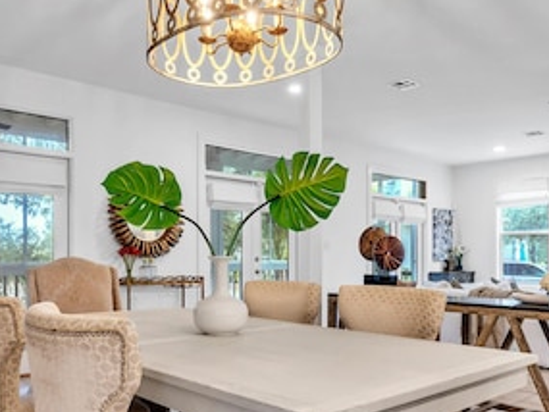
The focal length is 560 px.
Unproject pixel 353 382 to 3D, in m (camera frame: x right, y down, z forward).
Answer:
(0.20, 0.45, 1.38)

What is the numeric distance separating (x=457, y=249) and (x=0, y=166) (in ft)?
23.8

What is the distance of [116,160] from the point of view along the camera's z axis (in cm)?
562

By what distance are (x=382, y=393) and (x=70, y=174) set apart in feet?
15.1

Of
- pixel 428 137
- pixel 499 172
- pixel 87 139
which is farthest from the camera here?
pixel 499 172

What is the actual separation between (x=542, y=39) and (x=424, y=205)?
521 centimetres

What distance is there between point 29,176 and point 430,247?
20.9 ft

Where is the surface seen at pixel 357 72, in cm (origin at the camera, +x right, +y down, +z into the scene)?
(74, -115, 500)

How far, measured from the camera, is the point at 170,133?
6.05 meters

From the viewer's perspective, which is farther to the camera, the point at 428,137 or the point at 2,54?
the point at 428,137

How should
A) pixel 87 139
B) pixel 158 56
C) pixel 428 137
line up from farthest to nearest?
pixel 428 137 > pixel 87 139 > pixel 158 56

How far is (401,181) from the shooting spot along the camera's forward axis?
8988 mm

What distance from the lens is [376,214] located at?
8.42m

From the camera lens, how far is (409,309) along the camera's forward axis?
233cm

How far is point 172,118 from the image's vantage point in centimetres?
608

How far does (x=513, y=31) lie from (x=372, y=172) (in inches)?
172

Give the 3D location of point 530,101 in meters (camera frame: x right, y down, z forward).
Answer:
(2.68, -1.07, 5.81)

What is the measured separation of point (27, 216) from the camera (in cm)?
509

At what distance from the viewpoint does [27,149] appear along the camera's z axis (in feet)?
16.5

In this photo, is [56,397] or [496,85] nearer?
[56,397]

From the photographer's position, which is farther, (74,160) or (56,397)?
(74,160)

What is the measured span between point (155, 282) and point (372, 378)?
4.32 metres

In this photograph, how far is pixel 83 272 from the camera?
3.56 metres
